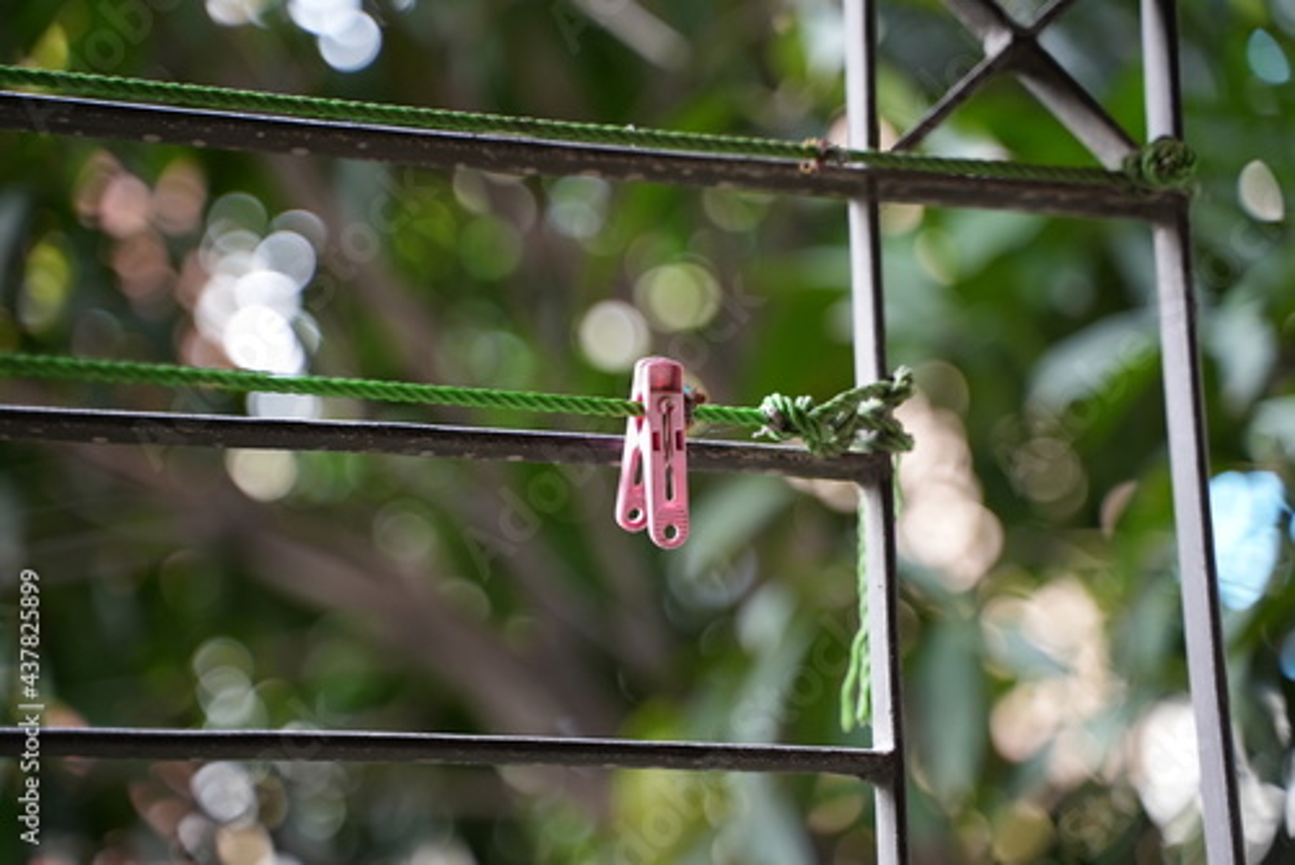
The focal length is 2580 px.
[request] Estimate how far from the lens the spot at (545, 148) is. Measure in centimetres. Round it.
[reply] 105 centimetres
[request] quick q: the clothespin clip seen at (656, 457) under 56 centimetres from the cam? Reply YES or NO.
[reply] NO
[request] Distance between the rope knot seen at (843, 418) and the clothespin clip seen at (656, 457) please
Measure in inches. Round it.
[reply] 4 inches
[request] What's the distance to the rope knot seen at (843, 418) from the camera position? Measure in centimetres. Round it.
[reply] 103 centimetres
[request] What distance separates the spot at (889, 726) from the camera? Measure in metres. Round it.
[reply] 1.03 metres
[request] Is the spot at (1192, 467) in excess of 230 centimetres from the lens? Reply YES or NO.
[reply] NO
